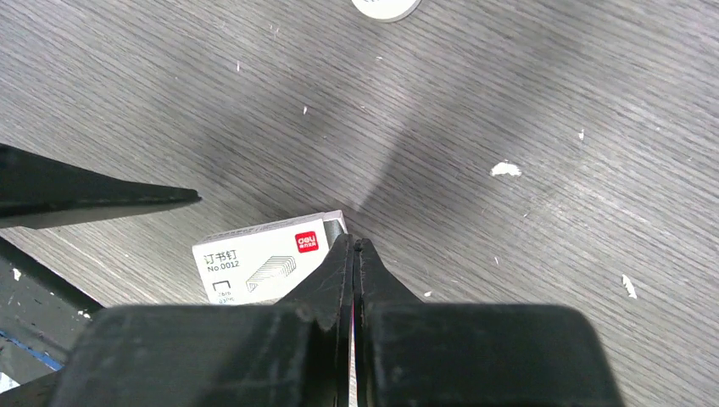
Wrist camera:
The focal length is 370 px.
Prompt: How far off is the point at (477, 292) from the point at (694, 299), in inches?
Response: Approximately 3.0 inches.

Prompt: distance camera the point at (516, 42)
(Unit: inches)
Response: Approximately 4.9 inches.

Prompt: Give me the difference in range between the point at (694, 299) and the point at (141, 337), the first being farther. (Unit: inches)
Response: Approximately 3.9 inches.

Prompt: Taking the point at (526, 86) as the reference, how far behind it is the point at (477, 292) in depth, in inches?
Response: Approximately 1.1 inches.

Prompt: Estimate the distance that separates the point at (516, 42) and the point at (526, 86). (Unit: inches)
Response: Approximately 0.6 inches.

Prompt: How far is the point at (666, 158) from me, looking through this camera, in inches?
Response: Approximately 4.8 inches.

